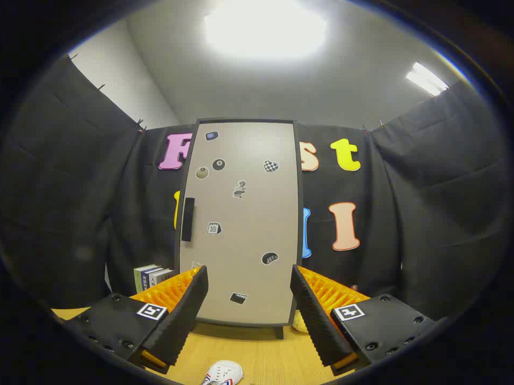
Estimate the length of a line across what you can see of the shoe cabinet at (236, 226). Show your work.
Physical span ~ 35.5 cm
Endpoints: (179, 224), (299, 229)
Span in the image = sqrt((299 - 179)**2 + (229 - 224)**2) = 120 px
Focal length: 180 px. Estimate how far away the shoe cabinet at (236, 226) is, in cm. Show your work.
Distance = focal length * physical span / span in the image = 180 * 35.5 / 120 = 53.2 cm
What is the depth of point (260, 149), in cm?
54.9
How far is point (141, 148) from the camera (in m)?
1.065
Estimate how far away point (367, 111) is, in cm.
173.3
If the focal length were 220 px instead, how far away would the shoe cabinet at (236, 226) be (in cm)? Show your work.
Distance = focal length * physical span / span in the image = 220 * 35.5 / 120 = 65.1 cm
